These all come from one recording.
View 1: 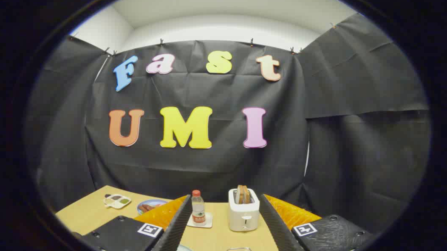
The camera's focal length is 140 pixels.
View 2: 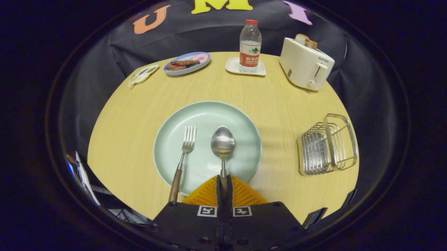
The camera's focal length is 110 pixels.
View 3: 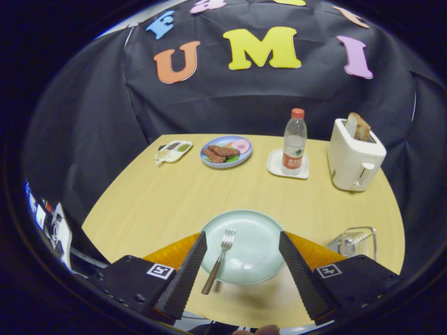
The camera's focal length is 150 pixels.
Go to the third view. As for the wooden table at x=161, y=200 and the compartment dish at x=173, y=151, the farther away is the compartment dish.
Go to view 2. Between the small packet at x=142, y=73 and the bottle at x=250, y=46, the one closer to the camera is the bottle.
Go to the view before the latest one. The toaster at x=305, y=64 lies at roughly 0.199 m from the camera.
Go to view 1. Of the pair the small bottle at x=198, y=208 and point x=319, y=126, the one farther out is point x=319, y=126.
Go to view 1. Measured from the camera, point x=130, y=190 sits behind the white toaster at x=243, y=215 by 0.345 m.
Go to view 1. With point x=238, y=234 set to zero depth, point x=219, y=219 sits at 0.124 m.
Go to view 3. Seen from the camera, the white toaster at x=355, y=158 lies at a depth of 0.257 m.
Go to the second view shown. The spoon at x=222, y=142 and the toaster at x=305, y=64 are 0.321 m apart.
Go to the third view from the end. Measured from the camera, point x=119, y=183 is 0.737 m away.
